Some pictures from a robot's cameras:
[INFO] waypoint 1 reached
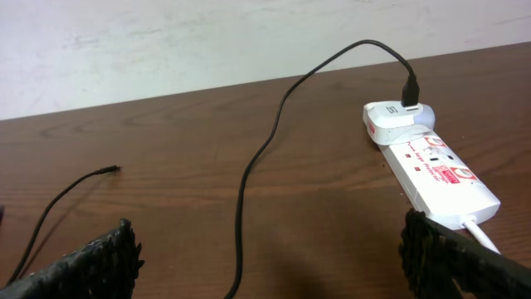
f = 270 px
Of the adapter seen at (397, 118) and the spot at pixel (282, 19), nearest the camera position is the adapter seen at (397, 118).
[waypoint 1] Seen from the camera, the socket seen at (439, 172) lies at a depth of 266 millimetres.
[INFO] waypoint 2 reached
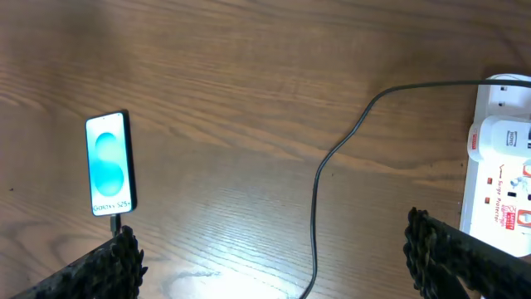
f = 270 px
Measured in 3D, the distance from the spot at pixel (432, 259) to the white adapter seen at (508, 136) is 281 millimetres.
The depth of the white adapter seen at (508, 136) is 272 millimetres.
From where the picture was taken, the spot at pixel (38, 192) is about 449 millimetres away.
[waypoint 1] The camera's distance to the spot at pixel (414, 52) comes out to 560 millimetres.
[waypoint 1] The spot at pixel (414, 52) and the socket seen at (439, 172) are 396 millimetres apart.
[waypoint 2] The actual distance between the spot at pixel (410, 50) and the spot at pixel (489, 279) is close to 363 millimetres.
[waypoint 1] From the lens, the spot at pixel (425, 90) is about 452 millimetres away.
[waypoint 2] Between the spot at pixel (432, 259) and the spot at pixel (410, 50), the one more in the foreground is the spot at pixel (432, 259).
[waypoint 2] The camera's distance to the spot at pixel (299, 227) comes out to 362 millimetres.
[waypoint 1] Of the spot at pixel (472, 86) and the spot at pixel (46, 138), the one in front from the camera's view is the spot at pixel (472, 86).
